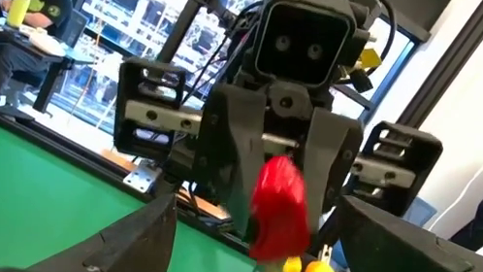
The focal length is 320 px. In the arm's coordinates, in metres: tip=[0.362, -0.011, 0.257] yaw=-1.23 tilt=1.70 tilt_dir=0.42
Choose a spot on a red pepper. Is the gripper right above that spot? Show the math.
Red pepper: pixel (278, 196)
Where the gripper would land: (257, 210)
Gap right in the picture ~ 0.001 m
Gap up in the picture ~ -0.006 m (measured in the arm's xy plane; from this camera angle, the point appears above the landing spot)
Picture right, in the arm's axes = (cos(yaw), sin(yaw)) = (cos(-1.23), sin(-1.23)) = (0.334, -0.942)
Picture up, in the arm's axes = (-sin(yaw), cos(yaw)) = (0.942, 0.334)
Move = gap right * picture right + gap up * picture up = 0.001 * (0.334, -0.942) + (-0.006) * (0.942, 0.334) = (-0.005, -0.003) m
Target = tip + move = (0.362, -0.011) + (-0.005, -0.003) = (0.357, -0.014) m
Length of the move = sqrt((-0.005)**2 + (-0.003)**2) = 0.006 m
Lined up (within 0.02 m)? 0.006 < 0.02, so yes
